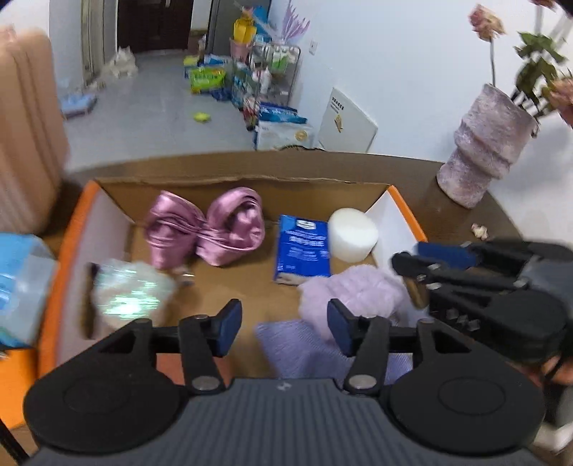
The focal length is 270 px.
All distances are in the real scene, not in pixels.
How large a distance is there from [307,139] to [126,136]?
1.281 meters

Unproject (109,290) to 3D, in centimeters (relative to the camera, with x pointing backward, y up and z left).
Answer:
(-16.7, -3.8, 13.2)

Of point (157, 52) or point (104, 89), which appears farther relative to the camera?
point (157, 52)

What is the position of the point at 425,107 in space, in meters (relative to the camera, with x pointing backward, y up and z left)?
(-0.730, 0.443, -0.473)

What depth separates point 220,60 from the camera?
2.052 meters

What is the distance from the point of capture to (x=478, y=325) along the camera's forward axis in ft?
0.347

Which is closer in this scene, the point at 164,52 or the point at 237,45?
the point at 237,45

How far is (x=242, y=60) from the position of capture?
1.863 metres

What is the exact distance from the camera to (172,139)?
64.17 inches

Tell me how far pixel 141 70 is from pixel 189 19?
4.313ft

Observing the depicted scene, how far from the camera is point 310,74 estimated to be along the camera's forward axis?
1403mm

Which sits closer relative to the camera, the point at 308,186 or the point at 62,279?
the point at 62,279

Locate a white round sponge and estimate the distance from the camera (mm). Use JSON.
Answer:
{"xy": [353, 235], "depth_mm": 286}

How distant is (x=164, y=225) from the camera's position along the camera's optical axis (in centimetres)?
22.2

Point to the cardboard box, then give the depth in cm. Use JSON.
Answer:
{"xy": [229, 181], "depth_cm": 24.8}

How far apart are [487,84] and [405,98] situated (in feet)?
1.824

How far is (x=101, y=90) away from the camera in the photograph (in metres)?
2.017

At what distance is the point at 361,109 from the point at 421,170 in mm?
694

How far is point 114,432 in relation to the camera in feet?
0.118
